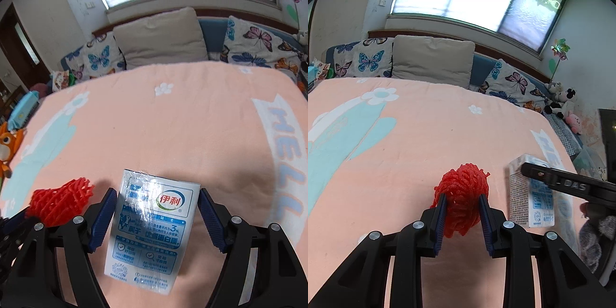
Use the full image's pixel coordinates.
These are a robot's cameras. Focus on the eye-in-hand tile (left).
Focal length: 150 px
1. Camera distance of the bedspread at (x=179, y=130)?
I'd estimate 21.8 centimetres.
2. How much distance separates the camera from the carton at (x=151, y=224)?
Depth: 10.4 centimetres.
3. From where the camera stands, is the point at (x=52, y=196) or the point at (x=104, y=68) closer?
The point at (x=52, y=196).
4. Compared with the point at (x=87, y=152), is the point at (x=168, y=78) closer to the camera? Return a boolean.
false
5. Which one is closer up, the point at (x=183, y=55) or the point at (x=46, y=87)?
The point at (x=183, y=55) is closest.
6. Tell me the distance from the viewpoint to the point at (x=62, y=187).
About 14.7 centimetres.
